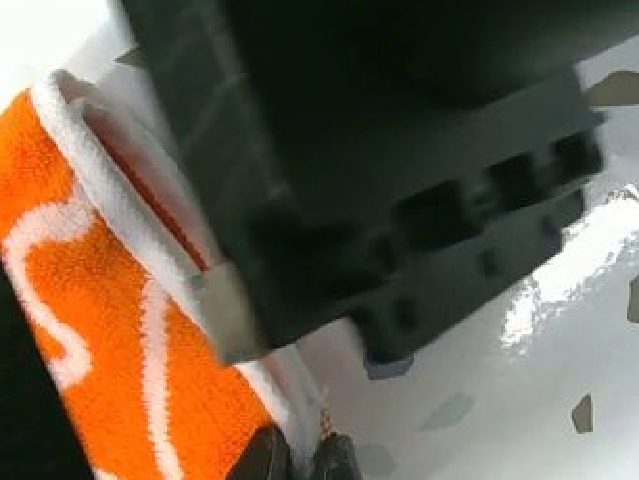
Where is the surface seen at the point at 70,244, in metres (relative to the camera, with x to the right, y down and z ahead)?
(-0.055, 0.001, 0.167)

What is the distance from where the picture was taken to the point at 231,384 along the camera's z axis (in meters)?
0.163

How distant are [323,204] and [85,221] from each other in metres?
0.108

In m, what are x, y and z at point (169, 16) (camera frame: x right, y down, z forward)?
(-0.013, -0.019, 0.069)

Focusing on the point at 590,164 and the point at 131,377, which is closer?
the point at 590,164

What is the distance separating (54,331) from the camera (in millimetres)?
172

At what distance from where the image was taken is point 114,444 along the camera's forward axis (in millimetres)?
174

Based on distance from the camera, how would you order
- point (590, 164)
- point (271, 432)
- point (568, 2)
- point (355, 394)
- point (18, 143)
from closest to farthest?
point (568, 2), point (590, 164), point (271, 432), point (18, 143), point (355, 394)

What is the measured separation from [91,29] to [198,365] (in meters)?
0.084

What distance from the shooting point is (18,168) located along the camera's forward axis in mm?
166

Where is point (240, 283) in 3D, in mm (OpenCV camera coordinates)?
(-7, 4, 72)

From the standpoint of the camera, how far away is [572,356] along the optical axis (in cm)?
17.7

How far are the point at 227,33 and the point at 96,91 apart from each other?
0.399ft

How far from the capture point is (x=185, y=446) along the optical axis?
169mm

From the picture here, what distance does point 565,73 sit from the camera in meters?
0.108

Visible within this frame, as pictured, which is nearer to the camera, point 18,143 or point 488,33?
point 488,33

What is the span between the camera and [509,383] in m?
0.179

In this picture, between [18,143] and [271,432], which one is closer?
[271,432]

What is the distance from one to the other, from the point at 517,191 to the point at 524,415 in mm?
97

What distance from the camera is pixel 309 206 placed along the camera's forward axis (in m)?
0.069

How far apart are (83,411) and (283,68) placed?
5.15 inches

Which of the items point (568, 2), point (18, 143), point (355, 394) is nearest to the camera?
point (568, 2)

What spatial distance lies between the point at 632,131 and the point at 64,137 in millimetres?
122
